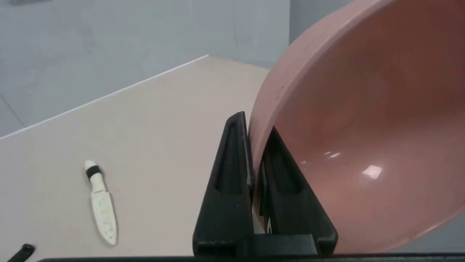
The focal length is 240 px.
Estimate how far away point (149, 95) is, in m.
0.70
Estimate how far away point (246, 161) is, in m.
0.09
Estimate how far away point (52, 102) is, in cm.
62.5
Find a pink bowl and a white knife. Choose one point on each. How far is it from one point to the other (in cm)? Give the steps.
Pink bowl: pixel (360, 98), depth: about 14.8 cm
White knife: pixel (100, 197), depth: about 36.4 cm
Offset across the image: about 30.7 cm
Depth offset = 36.4 - 14.8 = 21.6 cm
Total distance = sqrt(offset across the image^2 + depth offset^2) = sqrt(30.7^2 + 21.6^2) = 37.5 cm
